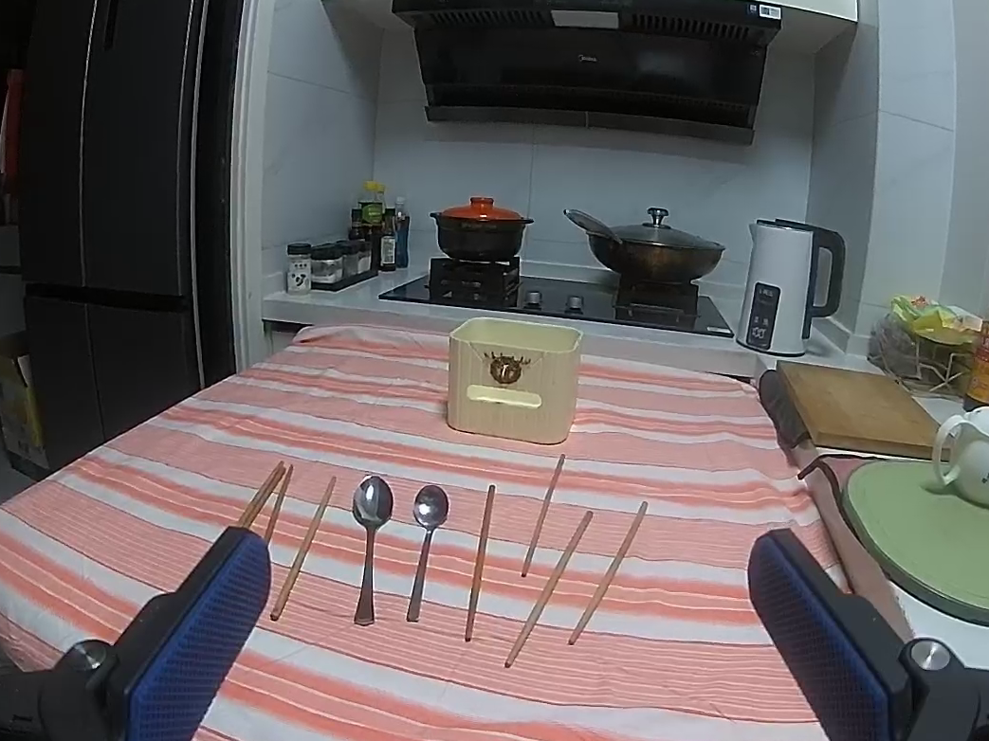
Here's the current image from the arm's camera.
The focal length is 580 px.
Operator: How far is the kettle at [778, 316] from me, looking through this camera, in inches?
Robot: ~38.7in.
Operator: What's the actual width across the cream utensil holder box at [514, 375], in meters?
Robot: ~0.163m.
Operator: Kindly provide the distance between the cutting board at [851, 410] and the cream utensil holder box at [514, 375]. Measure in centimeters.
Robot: ~45.7cm.
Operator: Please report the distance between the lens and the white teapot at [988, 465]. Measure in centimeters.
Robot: ~42.4cm.
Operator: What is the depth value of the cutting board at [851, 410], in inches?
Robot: ~26.9in.
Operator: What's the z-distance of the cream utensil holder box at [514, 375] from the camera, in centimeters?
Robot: ~73.0cm.
